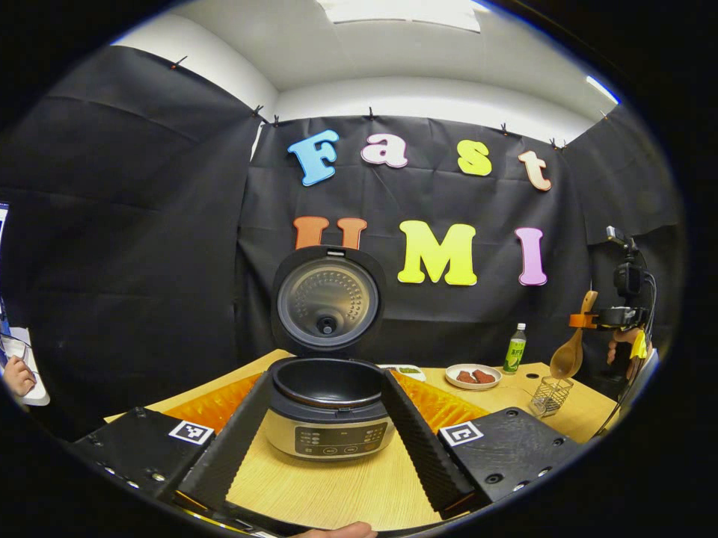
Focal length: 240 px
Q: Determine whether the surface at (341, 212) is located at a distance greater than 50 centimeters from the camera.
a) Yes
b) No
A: a) Yes
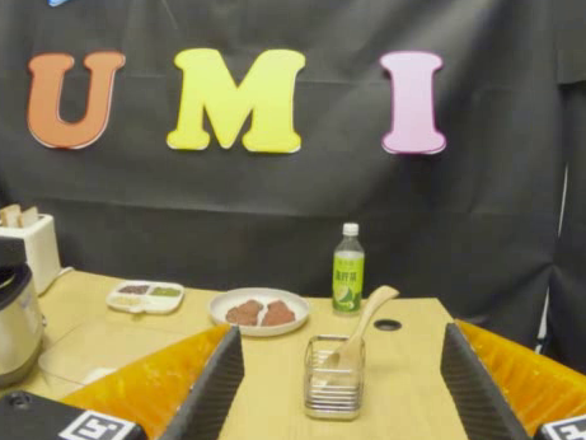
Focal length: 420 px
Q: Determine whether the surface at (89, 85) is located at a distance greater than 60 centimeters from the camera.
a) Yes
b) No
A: a) Yes
